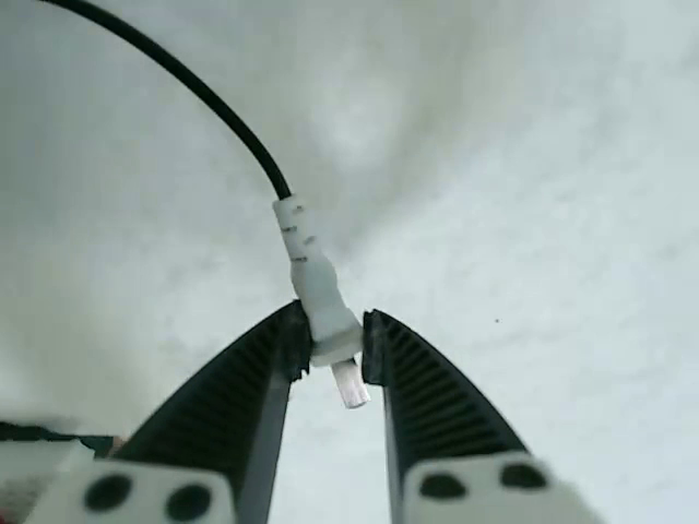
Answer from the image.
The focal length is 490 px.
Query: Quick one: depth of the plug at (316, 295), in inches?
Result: 4.9 inches.
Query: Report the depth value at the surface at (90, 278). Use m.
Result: 0.159 meters.
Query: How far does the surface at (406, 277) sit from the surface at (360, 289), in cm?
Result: 1.5 centimeters.
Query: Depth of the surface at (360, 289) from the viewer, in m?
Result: 0.152 meters.
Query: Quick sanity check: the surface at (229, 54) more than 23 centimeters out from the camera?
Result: No.
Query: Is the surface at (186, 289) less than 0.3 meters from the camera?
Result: Yes.
